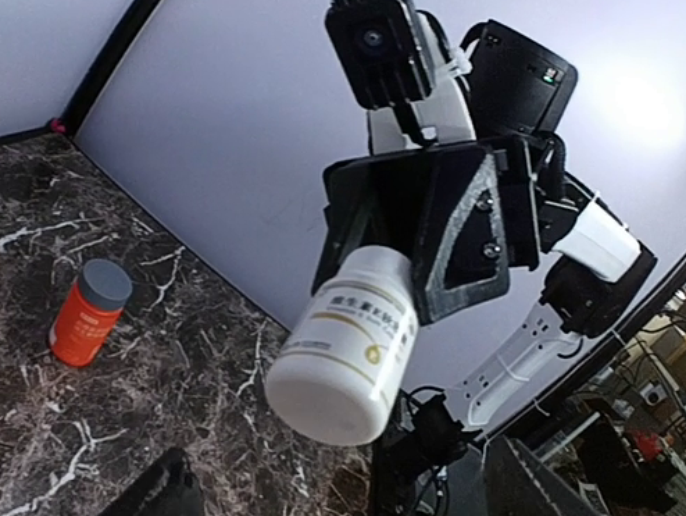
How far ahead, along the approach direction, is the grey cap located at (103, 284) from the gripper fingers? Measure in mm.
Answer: 270 millimeters
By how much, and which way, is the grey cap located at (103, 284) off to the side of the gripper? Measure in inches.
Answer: 8.3 inches to the left
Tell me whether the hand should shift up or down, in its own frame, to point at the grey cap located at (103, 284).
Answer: down
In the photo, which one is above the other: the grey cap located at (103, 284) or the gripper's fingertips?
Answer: the grey cap located at (103, 284)
